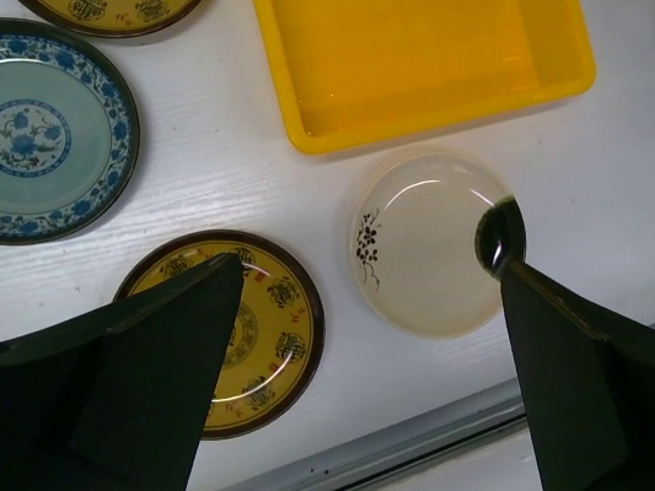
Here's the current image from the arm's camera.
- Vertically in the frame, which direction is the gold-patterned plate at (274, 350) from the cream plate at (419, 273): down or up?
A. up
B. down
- B
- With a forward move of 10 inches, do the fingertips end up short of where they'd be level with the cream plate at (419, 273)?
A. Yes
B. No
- B
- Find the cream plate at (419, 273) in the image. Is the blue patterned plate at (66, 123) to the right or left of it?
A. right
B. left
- B
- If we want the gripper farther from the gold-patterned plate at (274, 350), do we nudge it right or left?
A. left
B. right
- B
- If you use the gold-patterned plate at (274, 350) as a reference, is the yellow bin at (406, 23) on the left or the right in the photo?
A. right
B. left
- A
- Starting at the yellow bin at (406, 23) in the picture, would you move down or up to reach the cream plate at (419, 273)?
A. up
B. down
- B
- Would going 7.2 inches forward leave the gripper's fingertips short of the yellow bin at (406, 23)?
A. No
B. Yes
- B
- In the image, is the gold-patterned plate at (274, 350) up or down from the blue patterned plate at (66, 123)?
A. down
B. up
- A
